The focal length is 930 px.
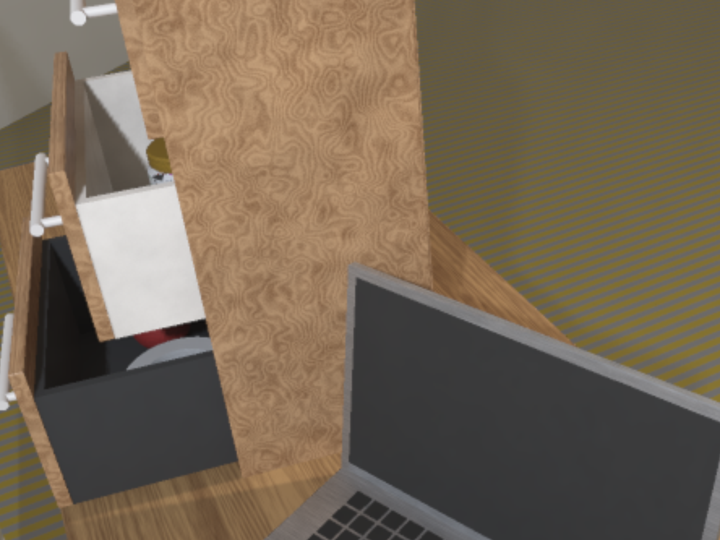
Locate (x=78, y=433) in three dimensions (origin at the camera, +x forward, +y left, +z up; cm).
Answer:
(80.6, 23.8, -13.9)

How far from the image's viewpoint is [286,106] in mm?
683

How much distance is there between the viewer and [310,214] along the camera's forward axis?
0.735 meters

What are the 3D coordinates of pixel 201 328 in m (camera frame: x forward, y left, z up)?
(1.042, 0.175, -0.064)

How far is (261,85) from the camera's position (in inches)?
26.36

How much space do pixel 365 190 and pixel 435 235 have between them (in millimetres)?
451

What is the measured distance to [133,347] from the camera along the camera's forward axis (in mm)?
1025

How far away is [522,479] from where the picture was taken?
70.6 centimetres

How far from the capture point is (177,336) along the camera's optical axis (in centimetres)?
99.3

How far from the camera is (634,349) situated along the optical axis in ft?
7.690

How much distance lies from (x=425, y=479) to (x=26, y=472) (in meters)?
1.671

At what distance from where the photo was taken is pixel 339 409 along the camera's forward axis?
0.848 metres

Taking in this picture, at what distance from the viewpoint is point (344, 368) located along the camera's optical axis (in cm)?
82.5

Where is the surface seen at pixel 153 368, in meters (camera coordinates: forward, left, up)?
(0.793, 0.173, -0.083)

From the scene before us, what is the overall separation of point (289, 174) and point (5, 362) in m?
0.366
